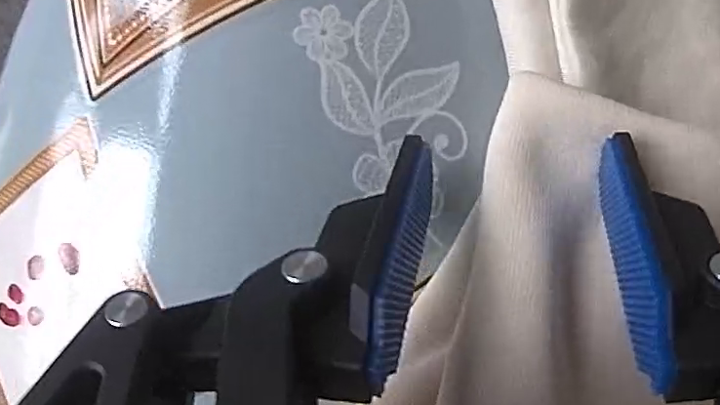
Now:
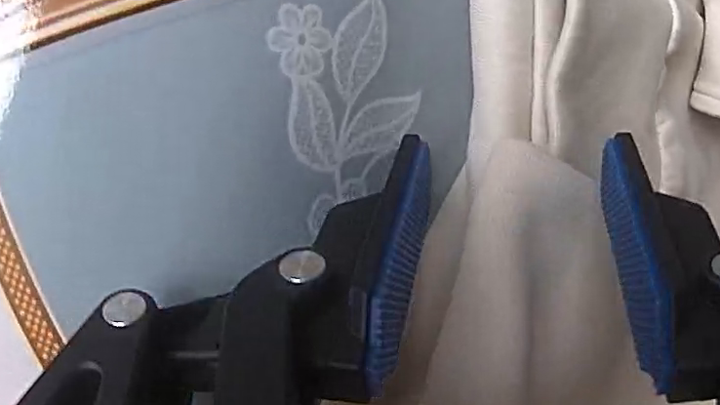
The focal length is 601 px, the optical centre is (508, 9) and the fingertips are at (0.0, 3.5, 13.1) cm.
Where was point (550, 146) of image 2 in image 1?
[578, 84]
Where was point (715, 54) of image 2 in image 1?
out of view
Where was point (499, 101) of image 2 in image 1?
[523, 51]
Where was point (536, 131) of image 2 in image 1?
[564, 71]
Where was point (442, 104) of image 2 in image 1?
[482, 69]
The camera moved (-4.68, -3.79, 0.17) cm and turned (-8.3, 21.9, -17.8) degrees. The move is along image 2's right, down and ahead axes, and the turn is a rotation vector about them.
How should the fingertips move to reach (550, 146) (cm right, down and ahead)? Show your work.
In image 1: (578, 84)
Lens distortion: small
With the camera's turn undone = (578, 84) rotated by (8.3, -21.9, 17.8) degrees = (334, -20)
Shift in x = 334 - 550 = -216 px
Pixels from centre = 334 - 508 = -174 px
Depth = (focal length * move right - pixels from centre * move ahead) / shift = (601 * (-4.68) - (-174) * 0.17) / (-216) = (-2812.68 - (-29.58)) / (-216) = -2783.1 / (-216) = 12.9 cm
Right of the camera = (x - centre x) * depth / focal length = (550 - 508) * 12.9 / 601 = 0.9 cm
Down from the camera = (y - centre y) * depth / focal length = (146 - 9) * 12.9 / 601 = 2.9 cm
From the fingertips = (right, down, depth) - fingertips = (0.9, 2.9, 12.9) - (0.0, 3.5, 13.1) = (0.9, -0.6, -0.2) cm
Between the fingers? yes
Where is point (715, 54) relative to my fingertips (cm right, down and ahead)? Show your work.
In image 1: out of view, so can't triangulate
Depth by eye ~ 24.1 cm
Right of the camera ~ 8.7 cm
Down from the camera ~ 1.9 cm
From the fingertips = (right, down, depth) - fingertips = (8.7, 1.9, 24.1) - (0.0, 3.5, 13.1) = (8.7, -1.6, 11.0) cm
Between the fingers? no
